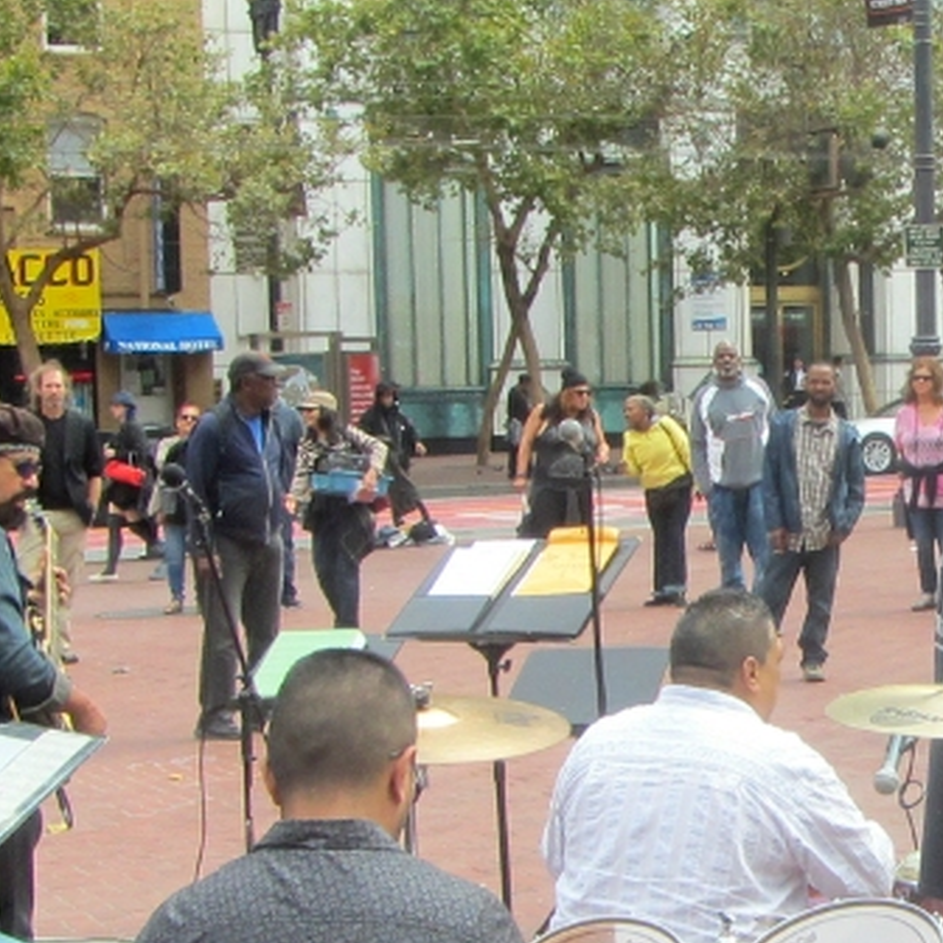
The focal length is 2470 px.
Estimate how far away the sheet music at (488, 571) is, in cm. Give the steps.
Endpoints: (427, 594), (536, 541)
Physical size: about 37.3 cm
Apparent size = sqrt((536 - 427)^2 + (594 - 541)^2) = 121 px
Depth = focal length * physical size / apparent size = 2470 * 37.3 / 121 = 761.4 cm
